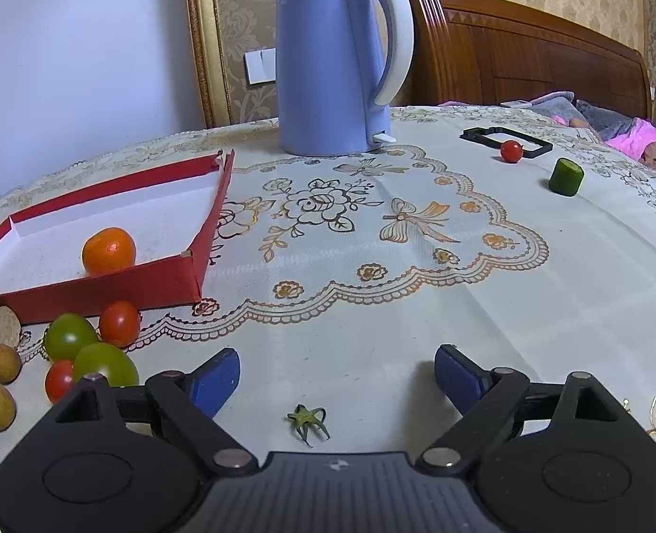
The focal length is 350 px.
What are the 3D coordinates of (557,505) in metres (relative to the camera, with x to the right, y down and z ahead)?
(0.035, 0.037, 0.037)

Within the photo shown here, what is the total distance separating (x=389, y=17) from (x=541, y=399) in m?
0.365

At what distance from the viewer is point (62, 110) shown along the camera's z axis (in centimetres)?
72.6

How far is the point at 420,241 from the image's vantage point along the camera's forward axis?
246 millimetres

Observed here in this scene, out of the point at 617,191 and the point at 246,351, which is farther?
the point at 617,191

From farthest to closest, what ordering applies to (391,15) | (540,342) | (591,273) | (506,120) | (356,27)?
(506,120) > (356,27) > (391,15) > (591,273) > (540,342)

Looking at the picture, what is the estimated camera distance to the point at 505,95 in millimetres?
1005

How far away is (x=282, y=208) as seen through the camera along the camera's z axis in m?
0.306

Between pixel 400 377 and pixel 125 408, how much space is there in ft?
0.378

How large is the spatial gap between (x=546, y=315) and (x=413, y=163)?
25.0 centimetres

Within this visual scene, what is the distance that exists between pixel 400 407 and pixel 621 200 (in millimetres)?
344

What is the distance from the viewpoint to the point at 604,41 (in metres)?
1.104

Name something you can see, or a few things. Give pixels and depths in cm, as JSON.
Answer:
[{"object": "tomato stem", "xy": [308, 420], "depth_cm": 13.7}, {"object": "red tomato", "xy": [512, 151], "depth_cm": 36.3}, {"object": "blue kettle", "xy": [337, 65], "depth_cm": 35.8}]

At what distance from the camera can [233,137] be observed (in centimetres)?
54.2

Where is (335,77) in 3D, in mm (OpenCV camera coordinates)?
(8, -214, 365)

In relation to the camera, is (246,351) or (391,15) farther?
(391,15)

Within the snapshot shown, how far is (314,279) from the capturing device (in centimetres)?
22.1

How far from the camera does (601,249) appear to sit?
217 millimetres
